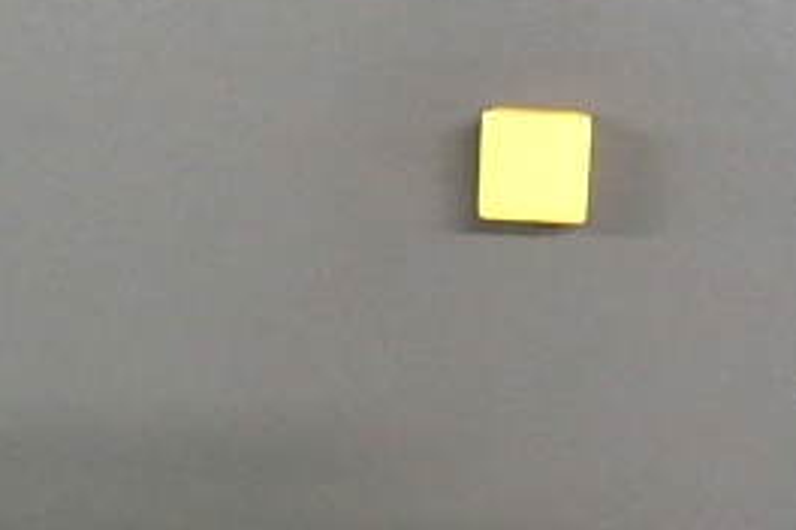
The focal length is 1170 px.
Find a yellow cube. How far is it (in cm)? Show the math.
Pixel: (535, 149)
Edge pixels: (532, 220), (537, 109)
Size in pixels = sqrt((537 - 532)^2 + (220 - 109)^2) = 111 px
Actual size ≈ 5.1 cm
Depth = focal length * actual size / size in pixels = 1170 * 5.1 / 111 = 53.8 cm
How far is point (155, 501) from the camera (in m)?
0.631
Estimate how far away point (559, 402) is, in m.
0.612
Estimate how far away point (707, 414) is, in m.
0.610
